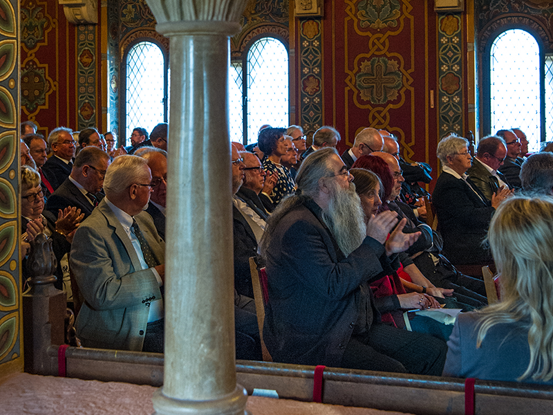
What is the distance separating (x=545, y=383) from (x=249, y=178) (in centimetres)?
315

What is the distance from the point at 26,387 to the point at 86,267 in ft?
2.00

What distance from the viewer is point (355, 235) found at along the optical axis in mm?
3193

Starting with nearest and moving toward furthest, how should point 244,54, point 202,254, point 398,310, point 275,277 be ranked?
point 202,254, point 275,277, point 398,310, point 244,54

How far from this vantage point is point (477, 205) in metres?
5.44

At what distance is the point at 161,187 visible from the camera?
4.06 metres

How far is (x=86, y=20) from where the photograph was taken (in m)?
10.8

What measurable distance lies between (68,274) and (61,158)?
2.83 metres

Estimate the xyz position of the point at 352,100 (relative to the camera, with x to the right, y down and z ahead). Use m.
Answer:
(1.18, -1.65, 10.26)

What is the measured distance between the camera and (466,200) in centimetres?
540

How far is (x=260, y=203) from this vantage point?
484 centimetres

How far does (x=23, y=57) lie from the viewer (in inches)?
446

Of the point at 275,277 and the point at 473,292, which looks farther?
the point at 473,292

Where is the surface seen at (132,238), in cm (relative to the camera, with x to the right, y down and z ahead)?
(-73, 16, 336)

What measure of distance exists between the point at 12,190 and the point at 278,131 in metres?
3.63

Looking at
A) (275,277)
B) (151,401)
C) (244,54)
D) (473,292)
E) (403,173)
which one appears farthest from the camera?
(244,54)

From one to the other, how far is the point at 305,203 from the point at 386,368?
0.81m

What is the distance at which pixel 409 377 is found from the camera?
2.35 metres

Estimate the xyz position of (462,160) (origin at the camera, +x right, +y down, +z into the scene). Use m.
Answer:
(1.58, -0.40, 5.69)

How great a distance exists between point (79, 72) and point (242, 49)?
8.93 ft

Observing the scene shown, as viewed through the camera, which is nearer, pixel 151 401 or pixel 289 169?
pixel 151 401

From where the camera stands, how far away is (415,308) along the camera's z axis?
11.6 ft

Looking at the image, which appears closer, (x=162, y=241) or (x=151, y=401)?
(x=151, y=401)
